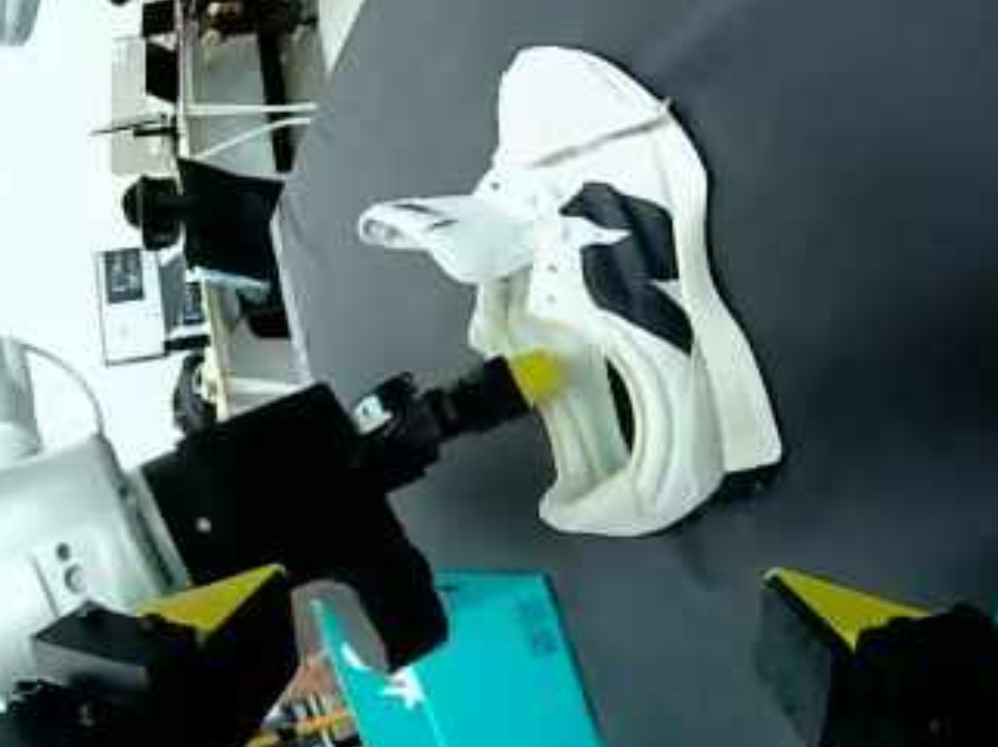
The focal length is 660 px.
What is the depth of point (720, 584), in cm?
37.1
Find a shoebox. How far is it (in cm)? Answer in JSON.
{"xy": [481, 739], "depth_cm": 46.0}
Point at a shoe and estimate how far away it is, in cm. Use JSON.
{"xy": [578, 240], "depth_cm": 32.3}
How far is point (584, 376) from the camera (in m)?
0.321
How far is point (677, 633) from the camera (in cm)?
40.9
